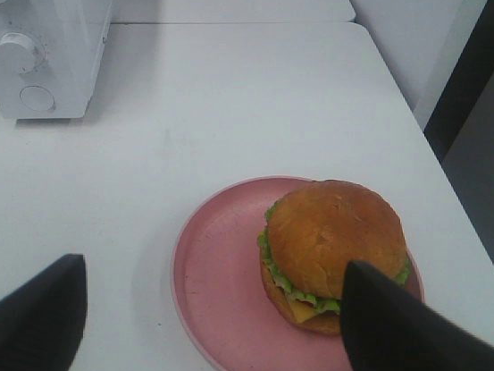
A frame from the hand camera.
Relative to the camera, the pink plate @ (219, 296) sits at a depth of 15 inches.
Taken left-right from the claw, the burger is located 3 inches right.
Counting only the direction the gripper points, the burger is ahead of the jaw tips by 7 inches.
